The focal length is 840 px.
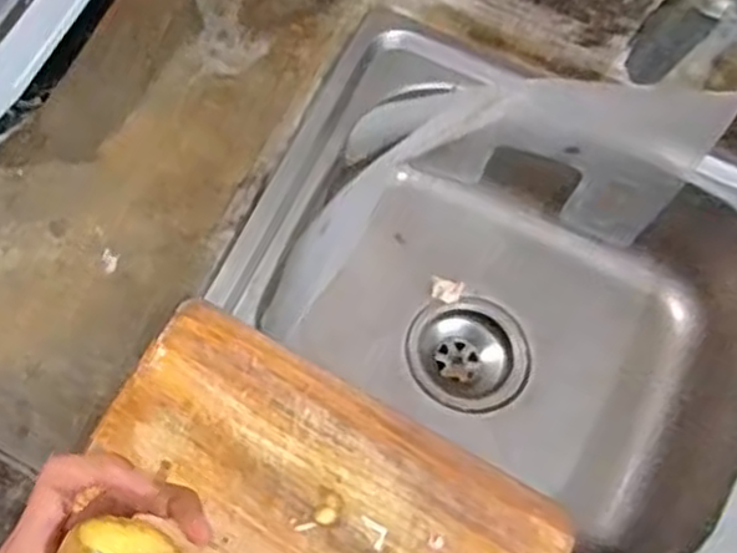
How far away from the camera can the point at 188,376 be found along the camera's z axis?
1.942 ft

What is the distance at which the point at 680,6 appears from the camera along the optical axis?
2.140 ft

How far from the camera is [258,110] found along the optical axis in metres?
0.711

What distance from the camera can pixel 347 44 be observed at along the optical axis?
0.746m

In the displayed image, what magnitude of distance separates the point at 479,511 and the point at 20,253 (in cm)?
38.9

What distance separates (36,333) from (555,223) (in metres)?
0.479

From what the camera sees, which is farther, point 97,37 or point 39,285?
point 97,37

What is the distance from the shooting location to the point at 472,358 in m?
0.829

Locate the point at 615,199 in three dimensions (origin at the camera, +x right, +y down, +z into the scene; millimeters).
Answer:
(196, -62, 799)

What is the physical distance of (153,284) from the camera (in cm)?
63.4

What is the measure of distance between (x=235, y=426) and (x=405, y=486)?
0.123 metres

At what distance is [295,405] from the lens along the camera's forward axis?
0.602 meters

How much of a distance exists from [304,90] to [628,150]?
262 millimetres

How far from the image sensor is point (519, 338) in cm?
82.1

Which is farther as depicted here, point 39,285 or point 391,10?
point 391,10

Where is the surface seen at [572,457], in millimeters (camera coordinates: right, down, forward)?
(163, 158, 783)

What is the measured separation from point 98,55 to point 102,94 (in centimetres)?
3.6

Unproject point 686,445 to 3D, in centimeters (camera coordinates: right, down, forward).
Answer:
(24.1, 13.8, 75.6)

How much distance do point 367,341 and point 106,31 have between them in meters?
0.363

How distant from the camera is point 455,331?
830 mm
